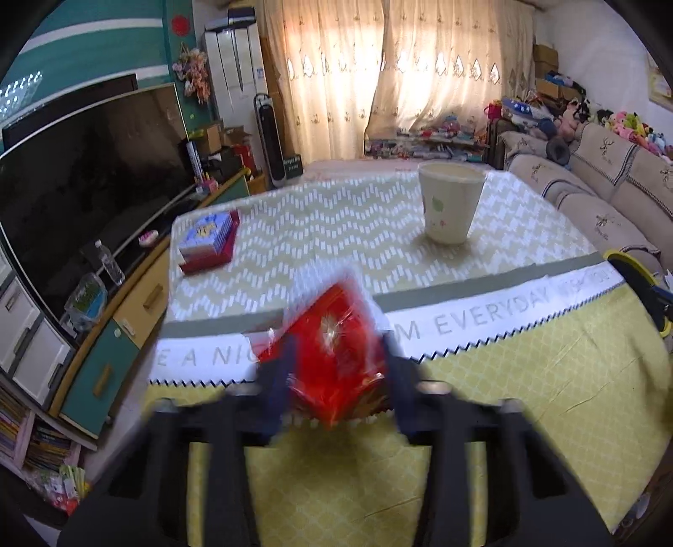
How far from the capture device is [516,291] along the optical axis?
21.4 cm

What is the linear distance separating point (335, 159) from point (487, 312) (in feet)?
8.786

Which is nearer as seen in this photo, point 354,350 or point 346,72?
point 354,350

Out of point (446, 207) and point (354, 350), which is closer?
point (354, 350)

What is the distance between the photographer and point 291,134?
8.054ft

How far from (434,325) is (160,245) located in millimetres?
1347

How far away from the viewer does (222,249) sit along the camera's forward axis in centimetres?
30.3

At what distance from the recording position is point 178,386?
17.4 centimetres

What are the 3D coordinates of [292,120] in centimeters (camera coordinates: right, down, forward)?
(-44.9, -169.0, 238.6)

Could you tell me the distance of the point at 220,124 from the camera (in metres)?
1.689

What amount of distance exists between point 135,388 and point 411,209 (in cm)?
134.5

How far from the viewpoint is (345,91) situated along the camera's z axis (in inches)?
84.85

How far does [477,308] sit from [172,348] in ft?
0.937

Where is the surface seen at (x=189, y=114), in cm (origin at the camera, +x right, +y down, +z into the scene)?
(-123.8, -139.6, 163.5)

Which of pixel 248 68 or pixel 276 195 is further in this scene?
pixel 248 68

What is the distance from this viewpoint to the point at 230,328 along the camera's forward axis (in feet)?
0.719

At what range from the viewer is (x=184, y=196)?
5.008ft
